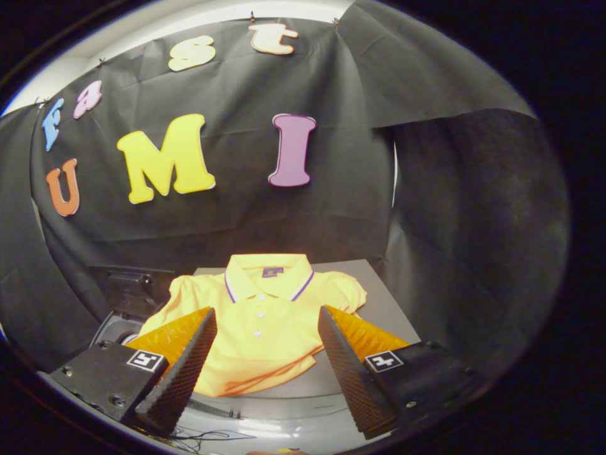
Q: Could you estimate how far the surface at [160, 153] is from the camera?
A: 54.8 centimetres
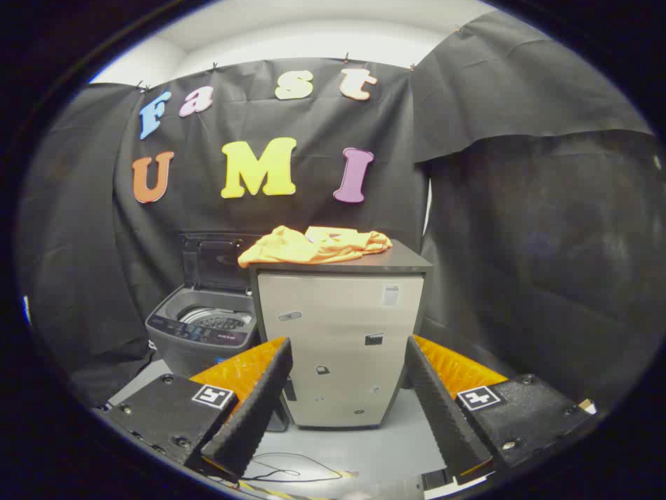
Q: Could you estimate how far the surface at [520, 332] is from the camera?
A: 50.7 centimetres
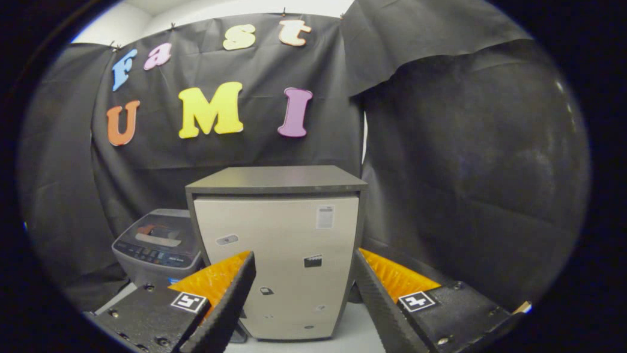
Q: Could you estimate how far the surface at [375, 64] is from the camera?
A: 65.9 centimetres
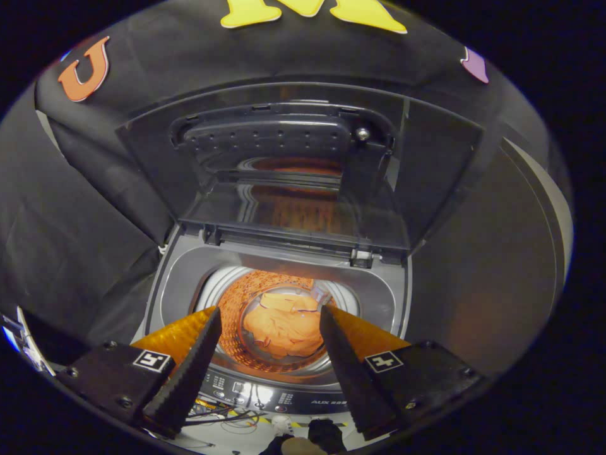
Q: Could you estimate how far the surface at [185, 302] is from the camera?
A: 31.5 centimetres
